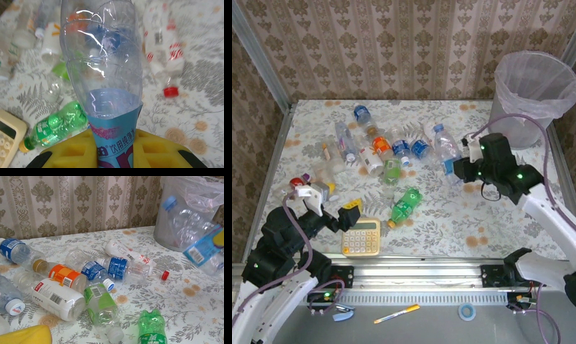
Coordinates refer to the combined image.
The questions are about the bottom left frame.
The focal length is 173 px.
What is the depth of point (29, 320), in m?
0.376
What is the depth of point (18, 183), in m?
0.523
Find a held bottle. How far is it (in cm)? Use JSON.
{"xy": [204, 244], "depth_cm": 36.2}
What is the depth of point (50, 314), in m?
0.398
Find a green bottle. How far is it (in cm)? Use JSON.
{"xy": [152, 343], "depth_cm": 32.1}
